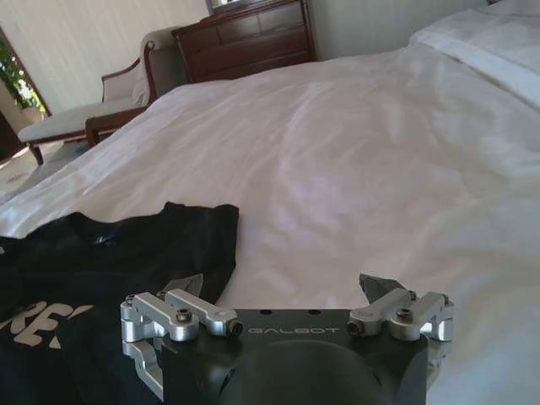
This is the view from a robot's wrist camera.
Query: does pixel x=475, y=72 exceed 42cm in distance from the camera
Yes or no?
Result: yes
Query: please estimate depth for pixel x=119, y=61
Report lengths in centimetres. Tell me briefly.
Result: Measured from the camera, pixel x=119, y=61 is 347.6cm away.
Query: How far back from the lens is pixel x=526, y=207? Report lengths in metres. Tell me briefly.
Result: The z-distance from the camera to pixel x=526, y=207 is 0.328m.
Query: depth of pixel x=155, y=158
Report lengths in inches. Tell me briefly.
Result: From where the picture was taken, pixel x=155, y=158 is about 29.0in away.
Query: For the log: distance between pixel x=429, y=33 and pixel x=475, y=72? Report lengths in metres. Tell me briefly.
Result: The vector from pixel x=429, y=33 to pixel x=475, y=72 has a length of 0.535m.
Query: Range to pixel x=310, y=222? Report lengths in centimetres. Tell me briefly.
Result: Looking through the camera, pixel x=310, y=222 is about 41.8cm away.
